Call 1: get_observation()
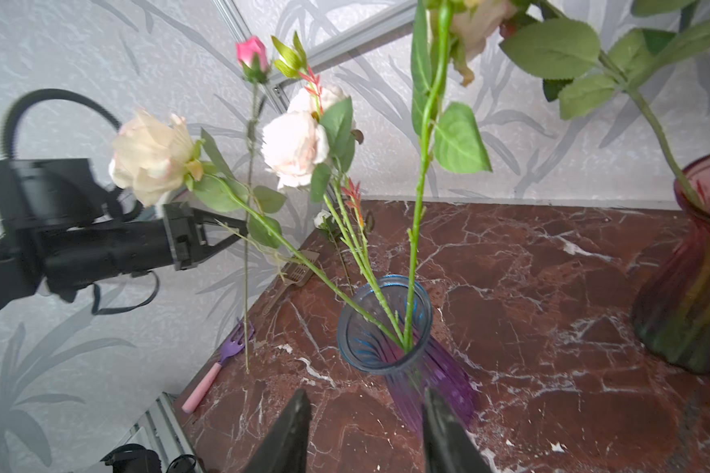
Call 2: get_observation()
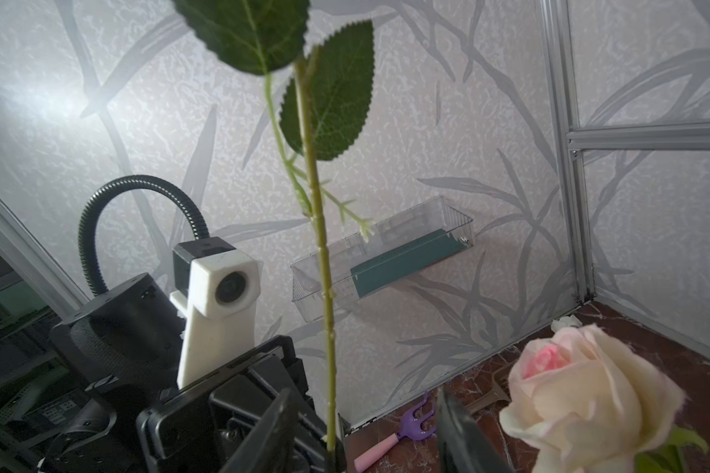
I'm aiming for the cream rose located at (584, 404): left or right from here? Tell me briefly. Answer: Hmm, right.
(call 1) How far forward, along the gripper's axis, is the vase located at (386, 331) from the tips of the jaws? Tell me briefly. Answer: Estimated 17.2 centimeters.
